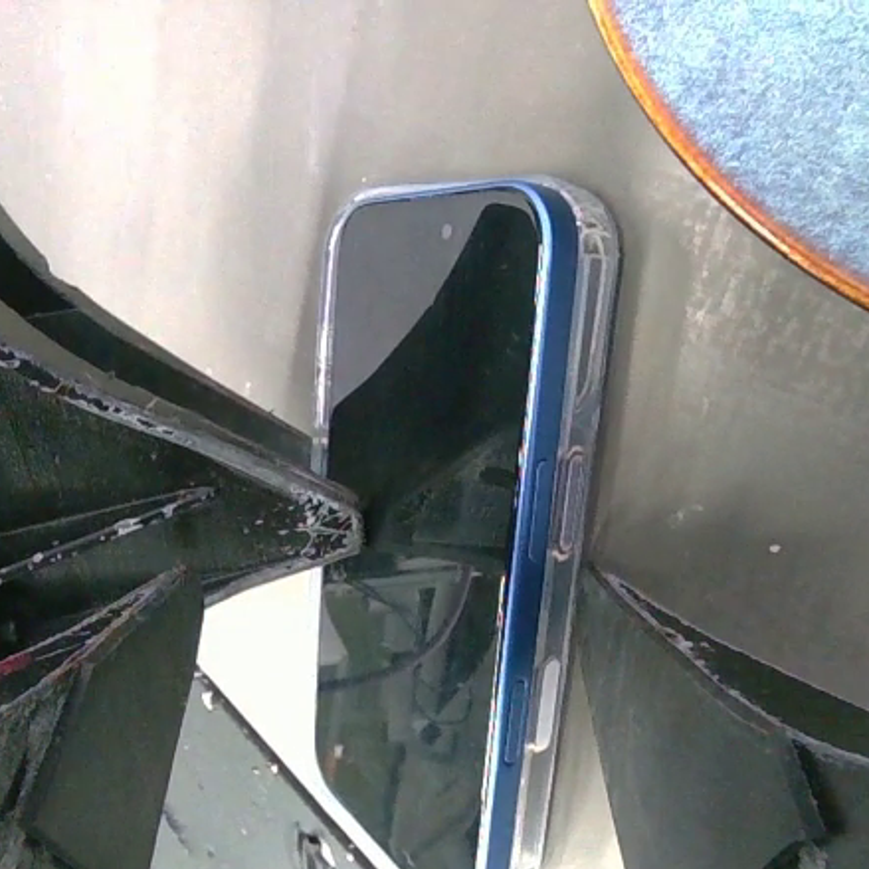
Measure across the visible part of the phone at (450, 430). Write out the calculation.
Actual size ≈ 14.7 cm
Edge pixels: (394, 864), (483, 183)
Size in the image = √((483 − 394)² + (864 − 183)²) = 687 px
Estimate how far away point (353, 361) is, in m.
0.175
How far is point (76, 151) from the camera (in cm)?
29.8
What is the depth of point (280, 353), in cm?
21.6
